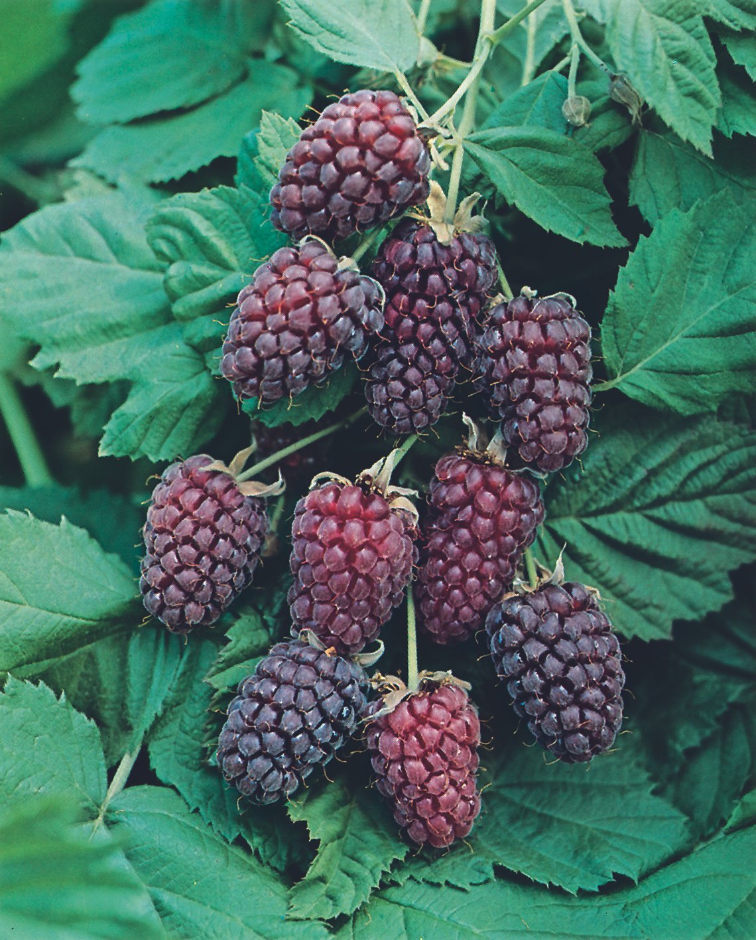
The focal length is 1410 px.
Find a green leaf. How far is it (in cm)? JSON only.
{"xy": [562, 824], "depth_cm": 28.8}
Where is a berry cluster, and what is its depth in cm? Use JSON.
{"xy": [378, 513], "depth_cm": 25.3}
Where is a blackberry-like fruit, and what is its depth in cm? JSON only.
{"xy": [426, 320], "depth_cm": 25.2}
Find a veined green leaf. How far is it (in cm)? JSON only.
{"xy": [193, 129], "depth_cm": 34.0}
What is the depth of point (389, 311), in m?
0.25
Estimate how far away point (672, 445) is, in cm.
29.9
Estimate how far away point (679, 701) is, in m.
0.33
